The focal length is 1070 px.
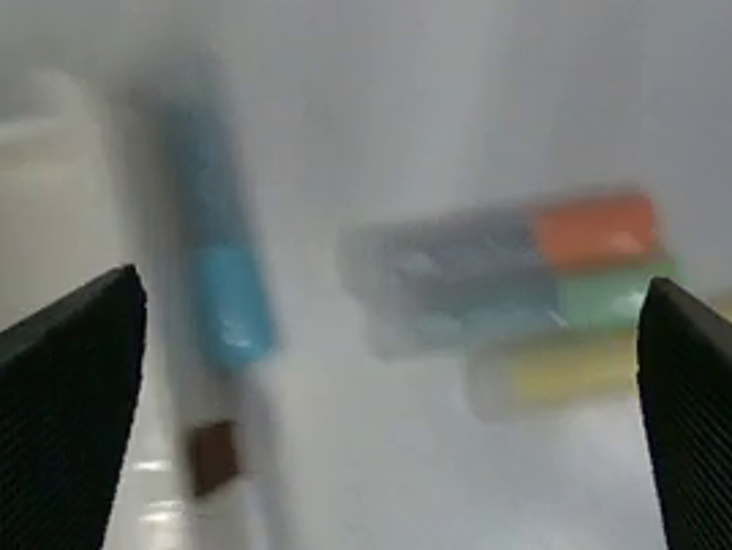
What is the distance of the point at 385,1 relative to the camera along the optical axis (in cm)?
38.9

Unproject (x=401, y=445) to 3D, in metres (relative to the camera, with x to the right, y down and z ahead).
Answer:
(0.014, 0.062, 0.402)

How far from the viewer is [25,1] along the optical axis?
0.396 metres

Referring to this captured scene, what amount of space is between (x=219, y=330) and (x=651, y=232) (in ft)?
0.530

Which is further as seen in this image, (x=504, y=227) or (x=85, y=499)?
(x=504, y=227)

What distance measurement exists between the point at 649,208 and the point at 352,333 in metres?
0.119

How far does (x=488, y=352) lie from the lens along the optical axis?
397mm

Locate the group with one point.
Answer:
(521,273)

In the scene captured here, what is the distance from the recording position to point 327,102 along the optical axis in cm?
39.3

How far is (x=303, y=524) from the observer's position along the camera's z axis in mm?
406

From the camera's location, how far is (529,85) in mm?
389

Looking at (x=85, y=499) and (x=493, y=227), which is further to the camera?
(x=493, y=227)

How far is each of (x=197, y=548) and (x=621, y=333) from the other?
0.547ft

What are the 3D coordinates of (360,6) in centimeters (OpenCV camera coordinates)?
(-0.2, -10.0, 39.0)

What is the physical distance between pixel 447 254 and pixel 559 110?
0.068m

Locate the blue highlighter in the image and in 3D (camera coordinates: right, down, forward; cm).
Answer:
[216, 270], at (-5.3, -0.2, 38.5)

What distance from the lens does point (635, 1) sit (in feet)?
1.261

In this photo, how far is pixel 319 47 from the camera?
15.43 inches
